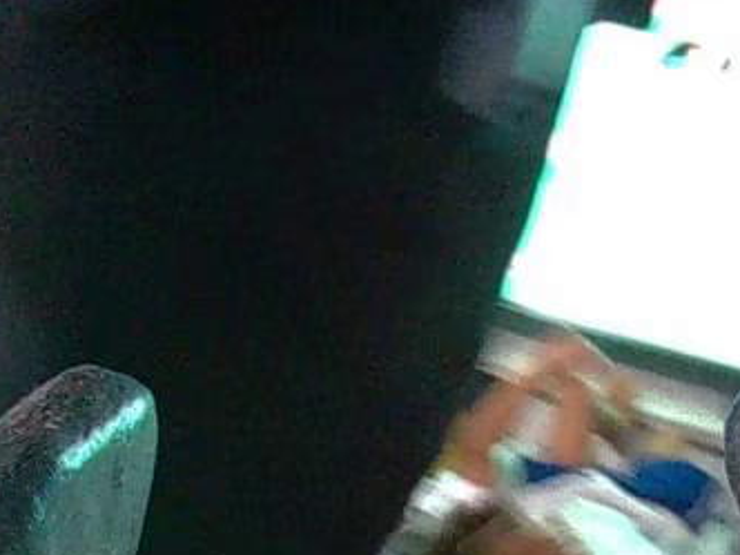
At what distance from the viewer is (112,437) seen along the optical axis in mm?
87

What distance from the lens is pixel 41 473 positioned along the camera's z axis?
7.2cm

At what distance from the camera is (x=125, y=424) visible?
91 millimetres

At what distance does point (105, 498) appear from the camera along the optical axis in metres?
0.084
